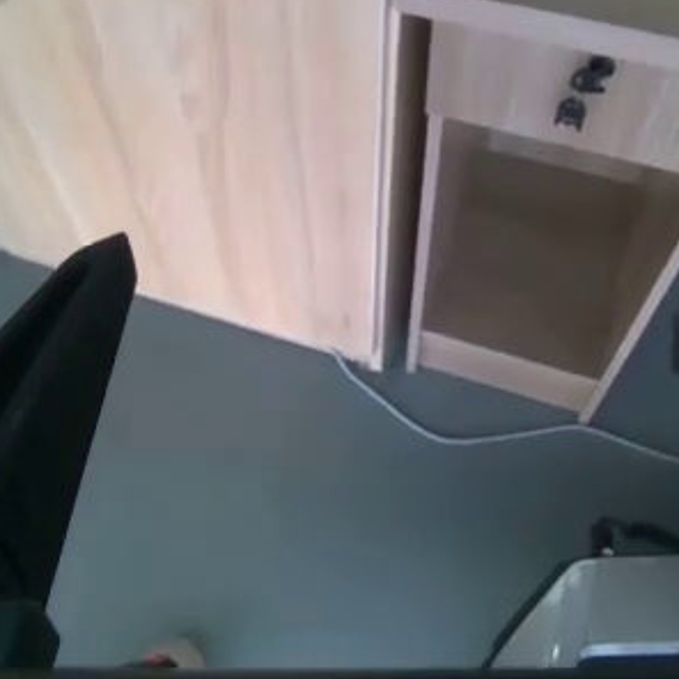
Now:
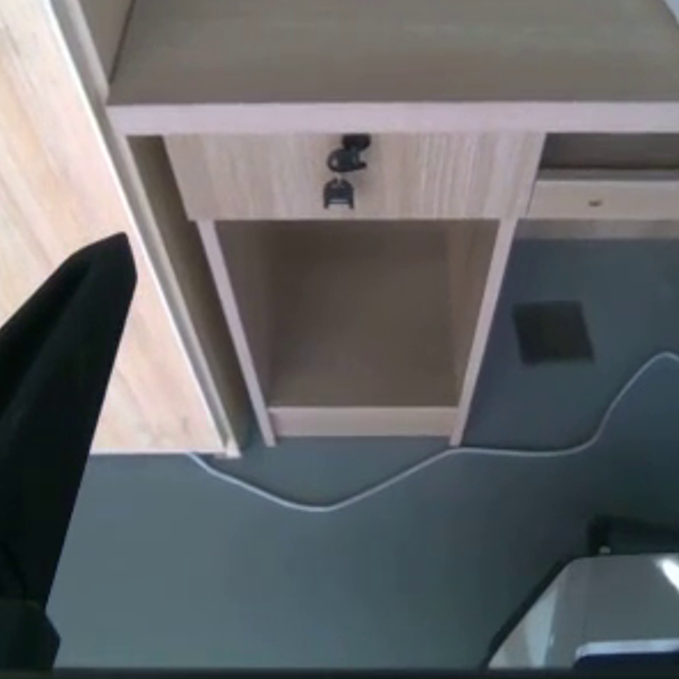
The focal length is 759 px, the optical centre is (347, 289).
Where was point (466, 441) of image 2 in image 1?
[595, 422]
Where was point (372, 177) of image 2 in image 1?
[605, 106]
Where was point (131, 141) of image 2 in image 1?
[404, 19]
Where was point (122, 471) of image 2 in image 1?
[274, 353]
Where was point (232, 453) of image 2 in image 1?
[376, 366]
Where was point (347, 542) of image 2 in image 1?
[459, 476]
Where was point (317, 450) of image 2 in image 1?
[452, 388]
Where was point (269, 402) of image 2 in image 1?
[425, 325]
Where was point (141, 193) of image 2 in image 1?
[392, 74]
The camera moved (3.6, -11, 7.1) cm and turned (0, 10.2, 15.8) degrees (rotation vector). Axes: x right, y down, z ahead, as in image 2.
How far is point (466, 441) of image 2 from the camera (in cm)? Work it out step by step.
Match in image 1: (595, 422)
Lens distortion: small
With the camera's turn undone = (595, 422) rotated by (0, -10.2, -15.8) degrees = (479, 365)
Shift in y = 365 − 441 = -76 px
Pixels from centre = 365 − 289 = 76 px
Depth = (focal length × move down − pixels from centre × move ahead) / shift = (759 × (-11) − 76 × 7.1) / (-76) = (-8349 − 539.6) / (-76) = -8888.6 / (-76) = 117.0 cm
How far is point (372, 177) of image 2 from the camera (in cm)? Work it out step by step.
Match in image 1: (605, 106)
Lens distortion: small
With the camera's turn undone = (605, 106) rotated by (0, -10.2, -15.8) degrees = (407, 70)
Shift in y = 70 − 177 = -107 px
Pixels from centre = 70 − 289 = -219 px
Depth = (focal length × move down − pixels from centre × move ahead) / shift = (759 × (-11) − (-219) × 7.1) / (-107) = (-8349 − (-1554.9)) / (-107) = -6794.1 / (-107) = 63.5 cm
